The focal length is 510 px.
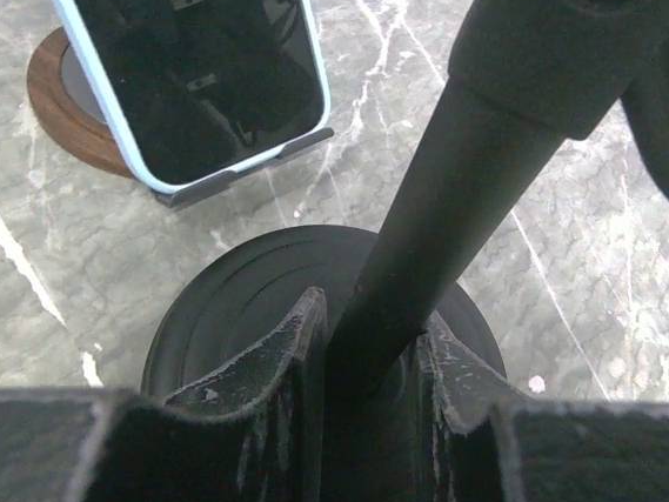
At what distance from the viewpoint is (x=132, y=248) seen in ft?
0.577

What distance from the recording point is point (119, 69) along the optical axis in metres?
0.151

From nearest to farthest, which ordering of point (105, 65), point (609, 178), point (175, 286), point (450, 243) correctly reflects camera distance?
1. point (450, 243)
2. point (105, 65)
3. point (175, 286)
4. point (609, 178)

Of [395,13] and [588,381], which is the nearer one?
[588,381]

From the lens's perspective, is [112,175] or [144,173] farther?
[112,175]

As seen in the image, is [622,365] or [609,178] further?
[609,178]

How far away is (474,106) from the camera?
64 mm

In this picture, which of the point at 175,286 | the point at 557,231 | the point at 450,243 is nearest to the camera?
the point at 450,243

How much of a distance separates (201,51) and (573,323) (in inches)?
6.70

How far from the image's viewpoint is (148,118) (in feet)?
0.525

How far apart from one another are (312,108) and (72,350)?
11.2 cm

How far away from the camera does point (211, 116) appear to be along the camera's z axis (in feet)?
0.561

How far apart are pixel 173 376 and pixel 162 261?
41mm

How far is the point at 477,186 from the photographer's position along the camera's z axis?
72 mm

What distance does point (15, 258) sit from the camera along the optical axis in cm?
16.6

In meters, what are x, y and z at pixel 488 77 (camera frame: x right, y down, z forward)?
(0.019, -0.021, 0.060)

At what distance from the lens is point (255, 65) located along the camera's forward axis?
0.573 feet

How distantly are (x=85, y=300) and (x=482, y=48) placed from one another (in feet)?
0.476

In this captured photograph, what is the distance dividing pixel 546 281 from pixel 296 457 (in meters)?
0.154

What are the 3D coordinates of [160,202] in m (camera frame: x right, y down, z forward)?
(-0.060, -0.017, 0.186)

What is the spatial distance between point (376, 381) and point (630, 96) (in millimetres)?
90

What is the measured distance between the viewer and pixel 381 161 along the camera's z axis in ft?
0.731

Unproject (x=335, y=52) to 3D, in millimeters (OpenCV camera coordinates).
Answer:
(1, -100, 257)
